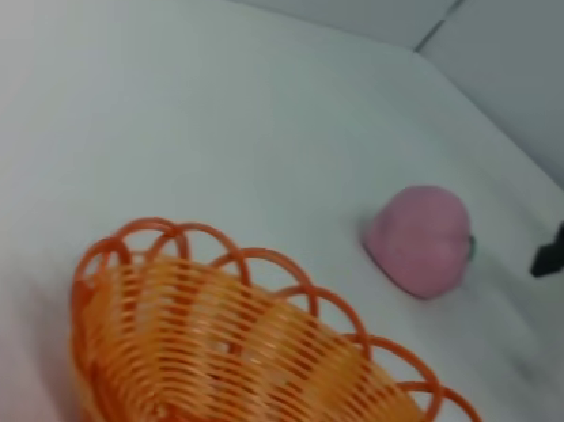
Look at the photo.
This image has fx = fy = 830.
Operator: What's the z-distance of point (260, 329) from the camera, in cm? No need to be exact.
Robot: around 30 centimeters
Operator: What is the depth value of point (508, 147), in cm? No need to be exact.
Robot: around 86 centimeters
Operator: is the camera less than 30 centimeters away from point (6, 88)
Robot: no
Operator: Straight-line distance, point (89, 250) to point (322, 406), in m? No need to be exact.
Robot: around 0.10 meters
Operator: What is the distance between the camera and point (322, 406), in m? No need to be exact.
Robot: around 0.30 meters
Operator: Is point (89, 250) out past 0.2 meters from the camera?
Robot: yes
